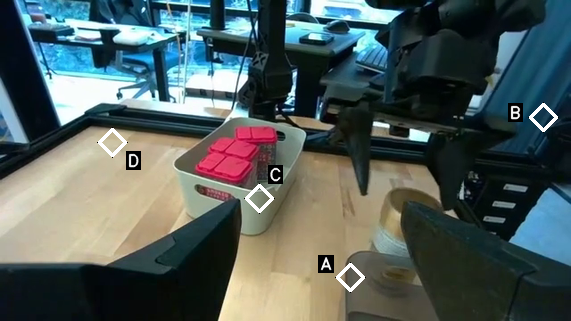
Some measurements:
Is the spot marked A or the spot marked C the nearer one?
the spot marked A
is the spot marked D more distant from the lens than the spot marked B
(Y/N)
N
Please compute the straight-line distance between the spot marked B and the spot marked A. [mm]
2677 mm
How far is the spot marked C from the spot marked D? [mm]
379 mm
